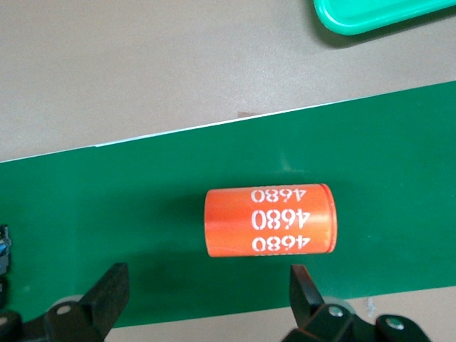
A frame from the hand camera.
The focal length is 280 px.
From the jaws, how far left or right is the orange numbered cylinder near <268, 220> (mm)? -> right: 34mm
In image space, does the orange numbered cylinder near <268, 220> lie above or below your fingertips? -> above
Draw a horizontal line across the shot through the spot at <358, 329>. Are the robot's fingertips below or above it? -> above
